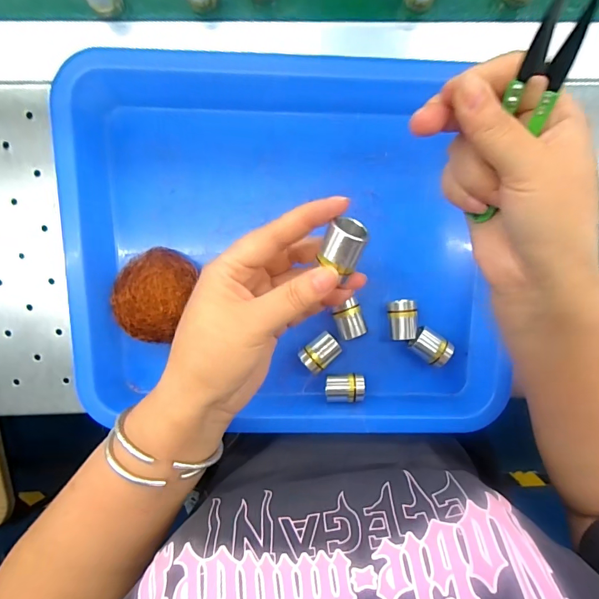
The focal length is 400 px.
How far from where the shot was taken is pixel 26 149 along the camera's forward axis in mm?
330

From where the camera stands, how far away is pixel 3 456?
0.621 metres

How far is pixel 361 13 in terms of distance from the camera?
34.5cm

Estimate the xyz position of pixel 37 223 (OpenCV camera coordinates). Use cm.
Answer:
(-19.5, -5.1, 32.9)

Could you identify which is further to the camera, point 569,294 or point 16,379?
point 16,379

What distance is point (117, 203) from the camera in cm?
32.2

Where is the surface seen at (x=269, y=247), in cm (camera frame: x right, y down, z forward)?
(-1.4, -2.4, 22.3)

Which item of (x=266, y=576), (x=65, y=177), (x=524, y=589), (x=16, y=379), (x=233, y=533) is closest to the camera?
(x=524, y=589)

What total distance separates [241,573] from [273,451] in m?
0.111

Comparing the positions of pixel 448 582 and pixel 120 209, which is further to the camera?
pixel 120 209

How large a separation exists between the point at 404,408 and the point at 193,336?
7.21 inches

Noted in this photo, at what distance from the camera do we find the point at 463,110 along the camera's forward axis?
0.193m

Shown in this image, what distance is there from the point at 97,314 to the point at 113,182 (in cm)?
9.7

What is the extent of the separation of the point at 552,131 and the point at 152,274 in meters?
0.254

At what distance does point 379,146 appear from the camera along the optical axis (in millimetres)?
314

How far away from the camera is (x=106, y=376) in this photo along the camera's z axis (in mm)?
309

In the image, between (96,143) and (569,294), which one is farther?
(96,143)

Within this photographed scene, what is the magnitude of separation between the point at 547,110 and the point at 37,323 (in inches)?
14.34

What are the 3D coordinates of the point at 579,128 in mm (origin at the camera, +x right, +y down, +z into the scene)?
(134, -78, 195)

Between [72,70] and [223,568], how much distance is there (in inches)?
12.60

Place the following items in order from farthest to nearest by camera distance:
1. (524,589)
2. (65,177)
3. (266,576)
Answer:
1. (65,177)
2. (266,576)
3. (524,589)

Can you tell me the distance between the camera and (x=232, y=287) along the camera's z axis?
0.223 metres

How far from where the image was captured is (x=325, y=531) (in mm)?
208
